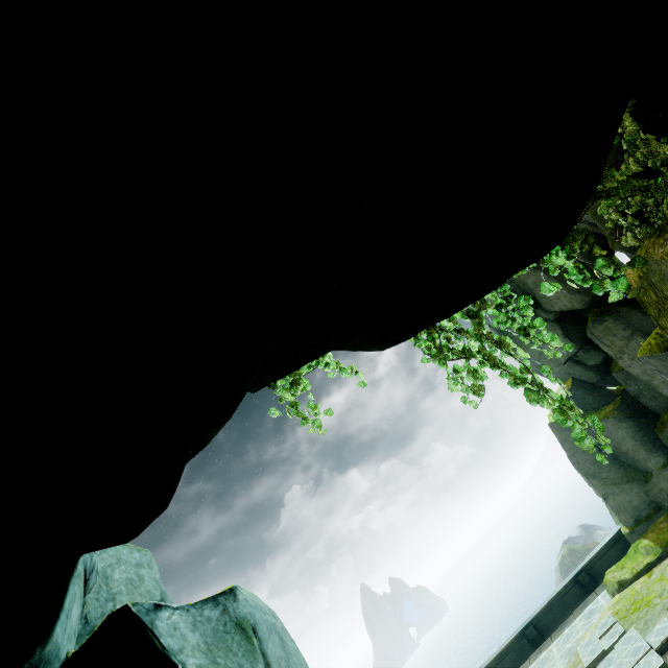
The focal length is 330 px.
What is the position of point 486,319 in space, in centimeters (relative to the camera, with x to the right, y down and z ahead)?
(906, -84, 1980)

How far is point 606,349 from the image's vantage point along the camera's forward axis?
1471 cm

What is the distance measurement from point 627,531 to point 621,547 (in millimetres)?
2503

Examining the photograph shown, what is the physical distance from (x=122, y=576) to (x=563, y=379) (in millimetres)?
21384

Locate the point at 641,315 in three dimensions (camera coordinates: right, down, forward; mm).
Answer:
(12582, -748, 13672)

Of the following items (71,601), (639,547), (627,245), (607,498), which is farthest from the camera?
(607,498)

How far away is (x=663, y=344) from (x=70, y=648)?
6.90 metres

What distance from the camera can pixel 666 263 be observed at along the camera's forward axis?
3.89 meters

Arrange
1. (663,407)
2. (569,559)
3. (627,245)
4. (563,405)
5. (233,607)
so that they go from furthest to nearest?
(569,559)
(663,407)
(627,245)
(563,405)
(233,607)

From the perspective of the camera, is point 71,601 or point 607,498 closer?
point 71,601

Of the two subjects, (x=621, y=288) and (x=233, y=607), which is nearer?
(x=233, y=607)

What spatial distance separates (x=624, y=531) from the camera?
14828 mm

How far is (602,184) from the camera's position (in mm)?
4395

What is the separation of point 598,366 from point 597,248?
16293mm

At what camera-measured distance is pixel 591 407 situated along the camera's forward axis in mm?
16953

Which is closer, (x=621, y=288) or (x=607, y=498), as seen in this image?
(x=621, y=288)

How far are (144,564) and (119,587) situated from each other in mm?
552

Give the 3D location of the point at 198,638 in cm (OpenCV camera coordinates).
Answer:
(-85, 191, 210)

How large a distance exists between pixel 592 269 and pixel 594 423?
13.5 meters

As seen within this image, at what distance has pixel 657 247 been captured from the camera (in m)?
4.07

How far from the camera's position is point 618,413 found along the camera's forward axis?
15.3 meters

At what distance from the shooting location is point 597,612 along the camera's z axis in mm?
14086

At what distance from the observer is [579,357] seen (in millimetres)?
16969
